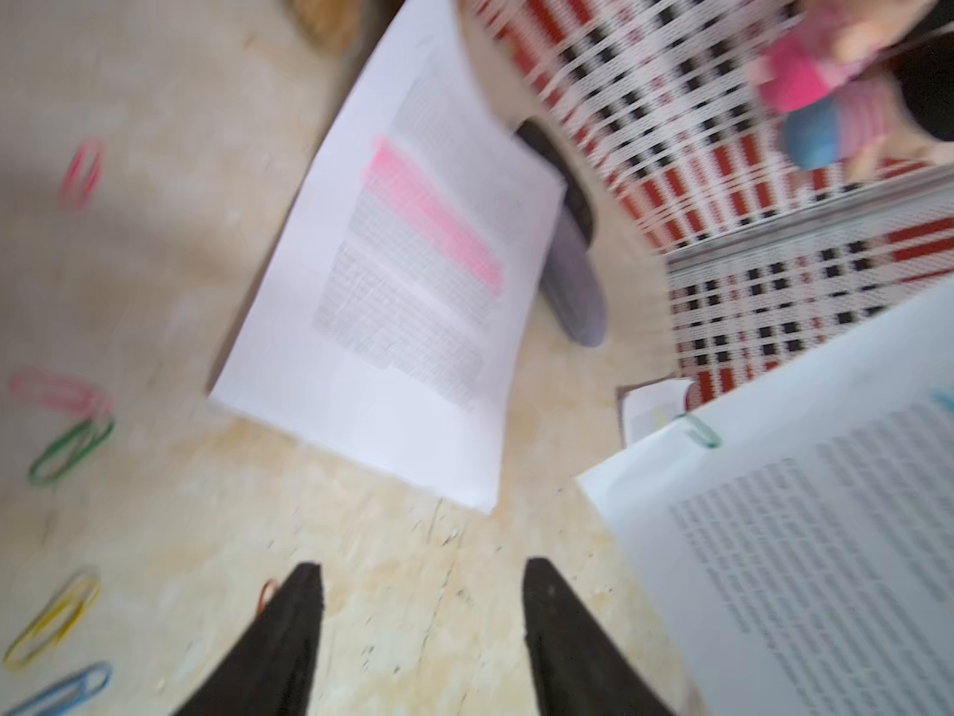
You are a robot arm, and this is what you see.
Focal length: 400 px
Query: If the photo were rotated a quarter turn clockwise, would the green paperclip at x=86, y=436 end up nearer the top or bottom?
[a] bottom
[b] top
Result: [b]
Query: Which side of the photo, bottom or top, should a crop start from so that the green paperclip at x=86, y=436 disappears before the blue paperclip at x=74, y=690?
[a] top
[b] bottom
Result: [a]
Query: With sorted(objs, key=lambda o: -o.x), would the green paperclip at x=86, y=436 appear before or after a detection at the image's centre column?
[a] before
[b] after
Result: [b]
